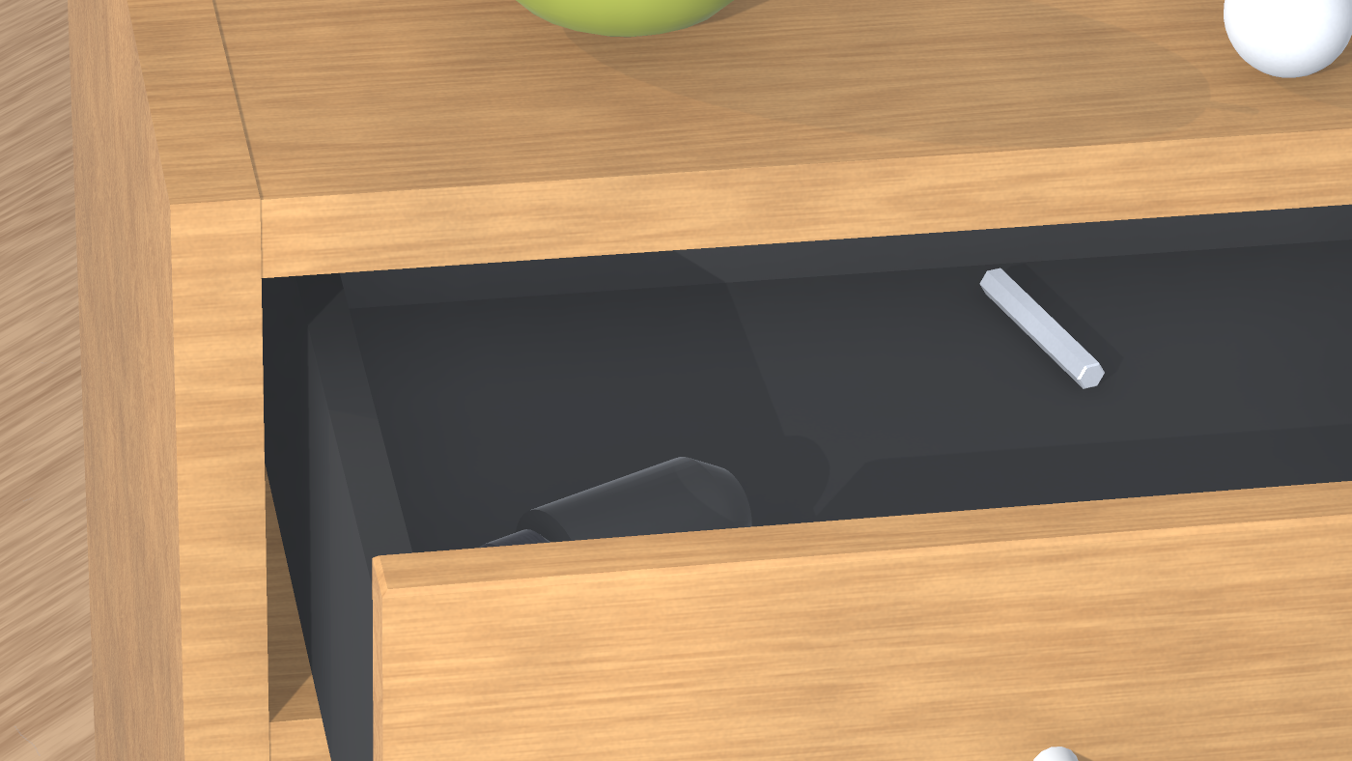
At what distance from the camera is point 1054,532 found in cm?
86.4

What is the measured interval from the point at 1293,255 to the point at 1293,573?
0.856ft

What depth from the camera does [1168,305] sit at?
1107 mm

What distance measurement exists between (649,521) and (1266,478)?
0.14 m

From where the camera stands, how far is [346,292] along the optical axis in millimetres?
1095

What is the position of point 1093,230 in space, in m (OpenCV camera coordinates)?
(0.088, -0.032, 1.120)

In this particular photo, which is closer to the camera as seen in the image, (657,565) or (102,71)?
(657,565)

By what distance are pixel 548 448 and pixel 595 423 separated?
1.4cm

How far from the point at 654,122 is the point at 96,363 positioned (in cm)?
24.0

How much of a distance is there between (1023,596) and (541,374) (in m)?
0.23

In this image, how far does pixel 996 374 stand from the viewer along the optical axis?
3.546 feet

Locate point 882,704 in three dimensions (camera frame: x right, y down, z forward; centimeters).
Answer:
(3.4, 5.3, 87.2)

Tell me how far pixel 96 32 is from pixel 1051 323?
0.663 ft

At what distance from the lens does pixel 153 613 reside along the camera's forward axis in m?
1.03

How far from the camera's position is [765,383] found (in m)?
1.07

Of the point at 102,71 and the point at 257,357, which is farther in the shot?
the point at 102,71

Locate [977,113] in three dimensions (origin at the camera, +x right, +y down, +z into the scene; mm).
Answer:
(54, -48, 951)

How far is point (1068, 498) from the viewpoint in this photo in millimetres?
1040

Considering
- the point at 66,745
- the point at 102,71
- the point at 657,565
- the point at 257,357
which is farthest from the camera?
the point at 66,745

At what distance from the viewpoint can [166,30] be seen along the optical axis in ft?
3.18

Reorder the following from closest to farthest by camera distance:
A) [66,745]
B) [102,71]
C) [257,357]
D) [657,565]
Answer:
[657,565], [257,357], [102,71], [66,745]

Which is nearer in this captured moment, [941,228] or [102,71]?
[941,228]

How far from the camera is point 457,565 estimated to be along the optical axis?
2.792 feet
